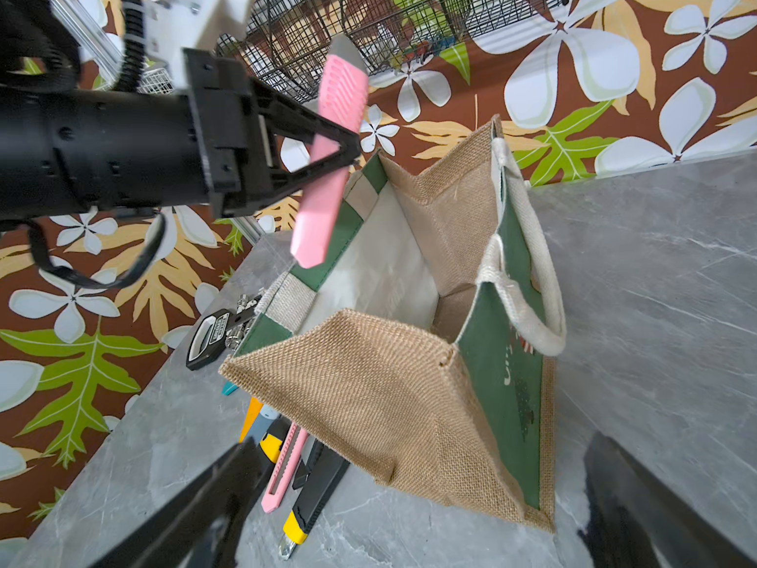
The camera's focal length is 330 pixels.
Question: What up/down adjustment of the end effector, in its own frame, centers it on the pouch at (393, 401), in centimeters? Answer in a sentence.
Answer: It's 8.5 cm down in the gripper's frame.

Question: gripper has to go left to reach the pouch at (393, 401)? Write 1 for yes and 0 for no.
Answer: 1

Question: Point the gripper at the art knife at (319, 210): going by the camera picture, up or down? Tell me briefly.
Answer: Direction: up.

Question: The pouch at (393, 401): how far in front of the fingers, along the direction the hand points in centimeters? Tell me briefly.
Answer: 10.2 cm ahead.

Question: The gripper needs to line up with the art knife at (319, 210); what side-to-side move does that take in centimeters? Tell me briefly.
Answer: Maybe 6.8 cm left.

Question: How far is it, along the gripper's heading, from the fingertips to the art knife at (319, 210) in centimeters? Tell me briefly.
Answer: 16.1 cm forward.

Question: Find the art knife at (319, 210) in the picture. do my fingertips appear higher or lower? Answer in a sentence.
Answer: In the picture, the fingertips appear lower than the art knife at (319, 210).

